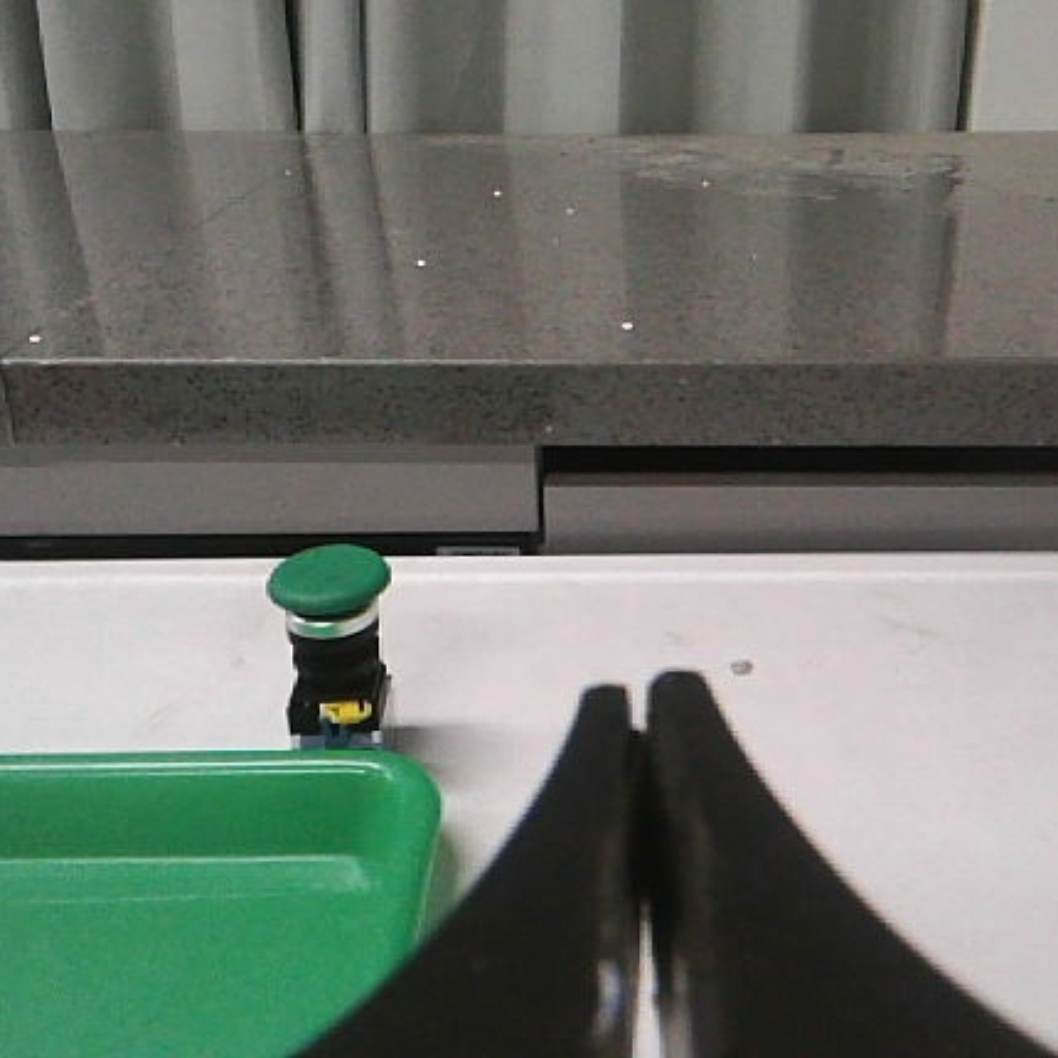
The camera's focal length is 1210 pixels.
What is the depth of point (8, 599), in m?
0.530
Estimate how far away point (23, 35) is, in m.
1.061
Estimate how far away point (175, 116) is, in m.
1.101
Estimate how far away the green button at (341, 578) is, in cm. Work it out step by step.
Actual size: about 3.8 cm
Edges: (268, 588), (390, 573)
Size in the image = sqrt((390 - 268)^2 + (588 - 573)^2) = 123 px
Depth = focal length * actual size / size in the image = 1210 * 3.8 / 123 = 37.4 cm
